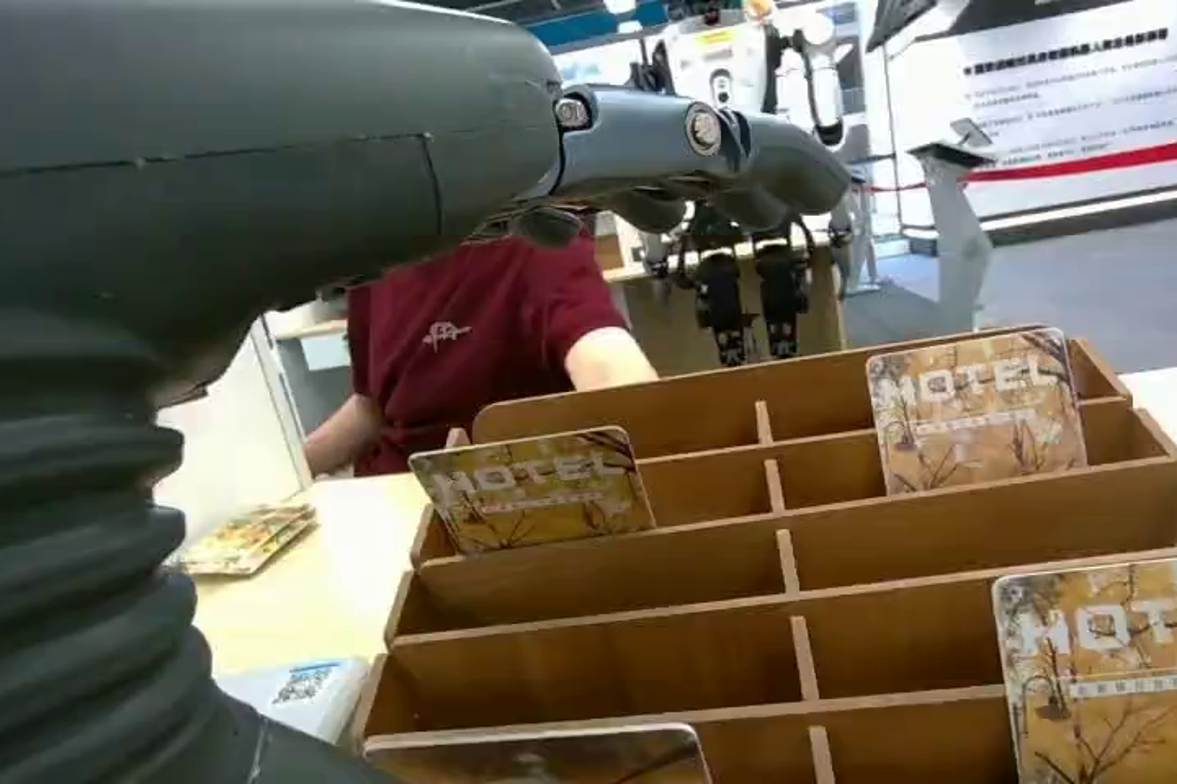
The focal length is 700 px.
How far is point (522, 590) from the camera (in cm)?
17.6
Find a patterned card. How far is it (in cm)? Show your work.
Position in the image: (532, 490)
Edge pixels: (436, 504), (640, 477)
Span in the image = sqrt((640 - 436)^2 + (504 - 477)^2) = 206 px
True span ≈ 5.1 cm
Distance from the camera = focal length * true span / span in the image = 700 * 5.1 / 206 = 17.3 cm
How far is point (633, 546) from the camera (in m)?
0.170
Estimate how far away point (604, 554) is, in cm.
17.1
